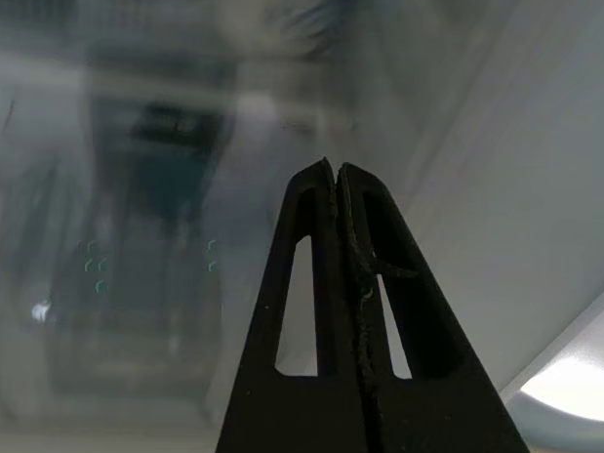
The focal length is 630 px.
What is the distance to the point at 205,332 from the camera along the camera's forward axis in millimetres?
387

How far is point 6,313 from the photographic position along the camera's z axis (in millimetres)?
365

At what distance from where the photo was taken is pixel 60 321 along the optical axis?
1.214 feet

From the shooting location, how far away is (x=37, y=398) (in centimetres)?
35.0

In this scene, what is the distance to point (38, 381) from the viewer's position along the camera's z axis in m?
0.354

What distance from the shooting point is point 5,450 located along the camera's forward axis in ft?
1.101

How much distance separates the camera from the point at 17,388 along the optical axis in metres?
0.350

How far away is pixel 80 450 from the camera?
0.343 m
